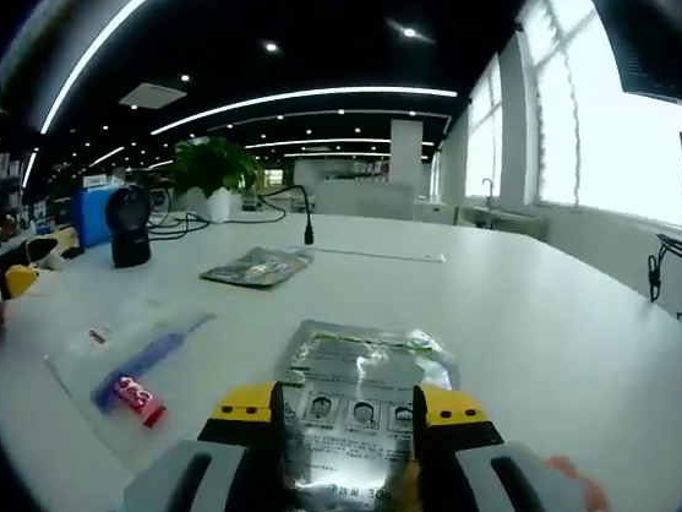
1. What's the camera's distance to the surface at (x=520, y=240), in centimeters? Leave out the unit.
69.3
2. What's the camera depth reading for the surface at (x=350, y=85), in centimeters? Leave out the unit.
353.4
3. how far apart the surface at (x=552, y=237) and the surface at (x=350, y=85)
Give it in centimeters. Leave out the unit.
368.4
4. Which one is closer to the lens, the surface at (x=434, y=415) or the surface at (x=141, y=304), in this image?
surface at (x=434, y=415)
